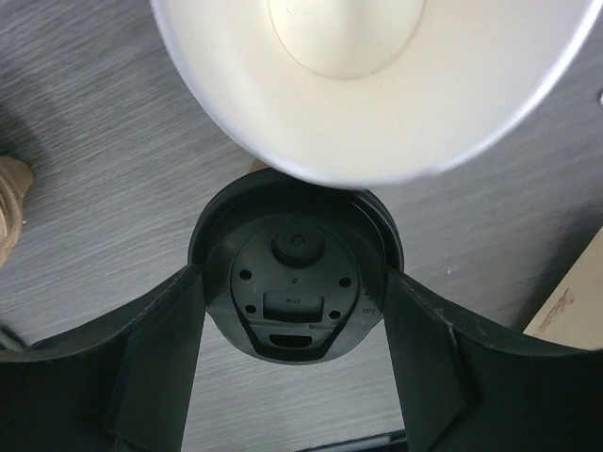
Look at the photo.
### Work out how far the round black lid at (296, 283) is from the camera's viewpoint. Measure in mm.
141

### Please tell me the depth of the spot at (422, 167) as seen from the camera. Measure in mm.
89

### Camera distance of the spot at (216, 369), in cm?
32.0

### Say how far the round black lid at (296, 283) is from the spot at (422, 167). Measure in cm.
7.0

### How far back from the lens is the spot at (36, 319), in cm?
29.6

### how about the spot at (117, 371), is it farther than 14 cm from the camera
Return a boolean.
False

